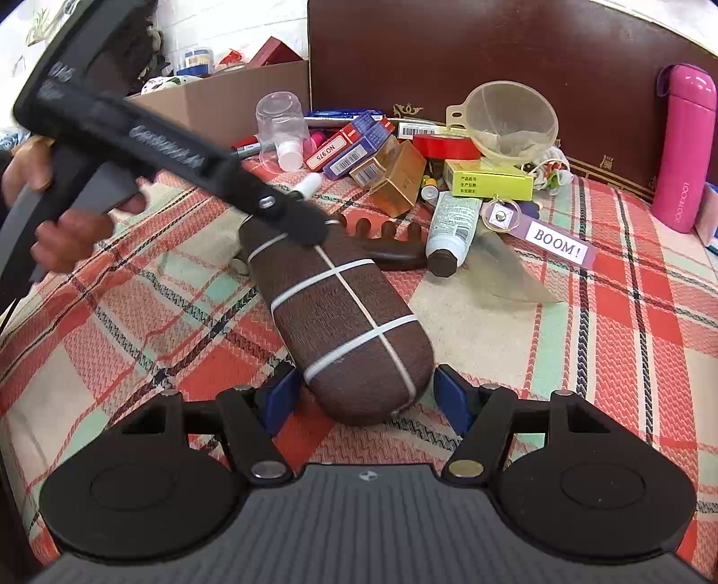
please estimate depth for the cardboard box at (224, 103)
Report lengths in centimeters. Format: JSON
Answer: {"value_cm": 37.1}
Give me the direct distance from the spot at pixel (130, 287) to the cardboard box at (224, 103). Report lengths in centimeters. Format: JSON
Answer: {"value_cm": 29.5}
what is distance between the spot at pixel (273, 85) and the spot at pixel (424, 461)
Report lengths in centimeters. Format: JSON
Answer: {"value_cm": 51.9}
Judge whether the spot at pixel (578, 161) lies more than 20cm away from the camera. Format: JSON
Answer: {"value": true}
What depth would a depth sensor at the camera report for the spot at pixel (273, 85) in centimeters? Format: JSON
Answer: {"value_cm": 43.2}
